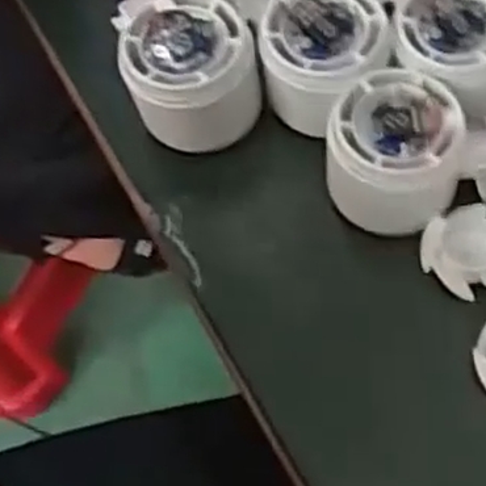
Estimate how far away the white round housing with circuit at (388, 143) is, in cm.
41.1
